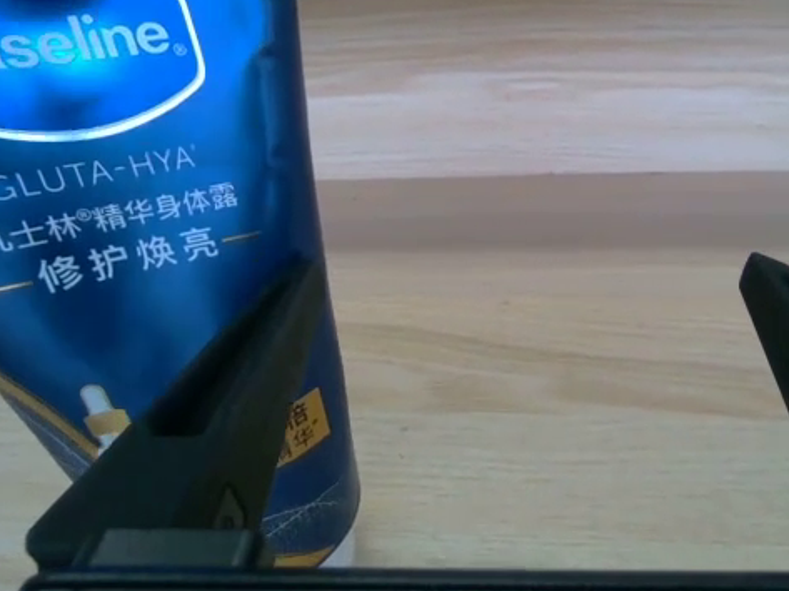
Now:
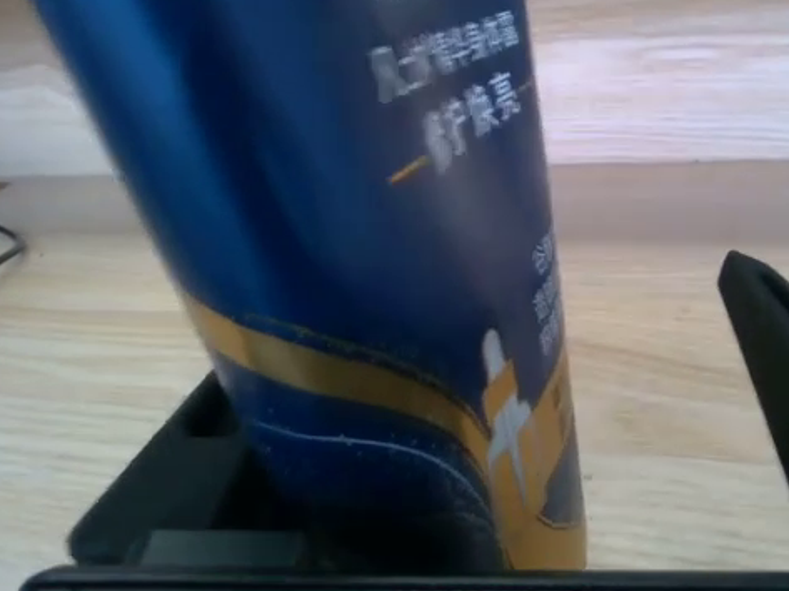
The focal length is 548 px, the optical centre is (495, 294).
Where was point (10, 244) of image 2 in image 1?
out of view
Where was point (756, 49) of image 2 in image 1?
[589, 83]
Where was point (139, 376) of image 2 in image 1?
hidden
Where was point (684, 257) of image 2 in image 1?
[511, 260]
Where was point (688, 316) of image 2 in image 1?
[509, 307]
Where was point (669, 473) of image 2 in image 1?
[467, 424]
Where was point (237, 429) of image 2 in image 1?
on the gripper
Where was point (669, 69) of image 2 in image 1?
[522, 98]
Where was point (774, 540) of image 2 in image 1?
[527, 462]
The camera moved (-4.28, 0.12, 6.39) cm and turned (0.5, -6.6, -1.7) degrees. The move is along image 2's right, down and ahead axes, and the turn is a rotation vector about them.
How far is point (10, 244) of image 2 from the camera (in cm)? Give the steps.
In image 1: out of view, so can't triangulate
Estimated depth: about 41.1 cm
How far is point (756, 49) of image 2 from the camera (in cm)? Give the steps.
In image 1: (589, 83)
Lens distortion: small
Corrected for the turn = (589, 83) rotated by (-0.5, 6.6, 1.7) degrees = (662, 87)
Shift in x = 662 - 756 = -94 px
Pixels from centre = 662 - 495 = 167 px
Depth = (focal length * move right - pixels from centre * move ahead) / shift = (548 * (-4.28) - 167 * 6.39) / (-94) = (-2345.44 - 1067.13) / (-94) = -3412.57 / (-94) = 36.3 cm
